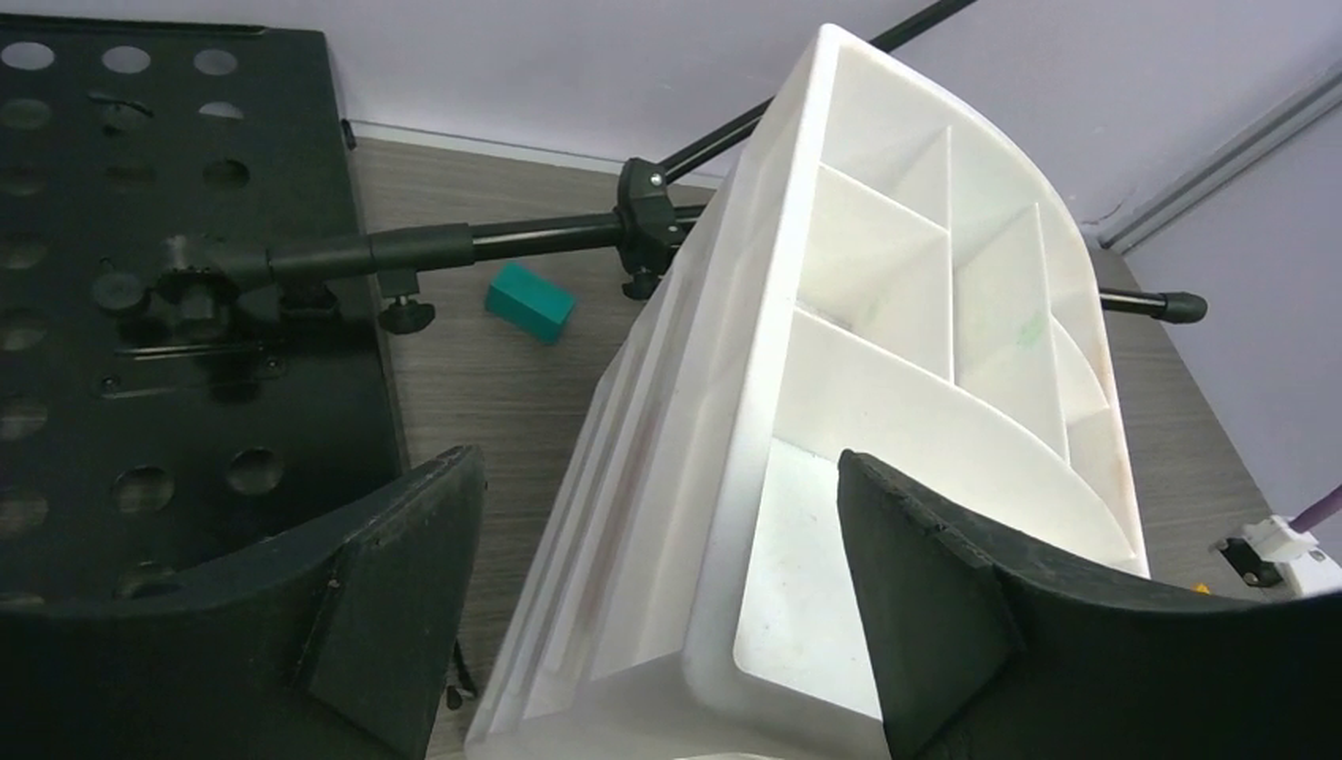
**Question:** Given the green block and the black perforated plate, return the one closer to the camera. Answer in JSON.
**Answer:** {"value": "black perforated plate"}

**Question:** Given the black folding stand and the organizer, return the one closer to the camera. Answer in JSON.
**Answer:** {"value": "organizer"}

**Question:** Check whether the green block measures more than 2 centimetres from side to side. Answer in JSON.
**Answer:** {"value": true}

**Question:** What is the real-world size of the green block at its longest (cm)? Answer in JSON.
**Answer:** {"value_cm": 5.2}

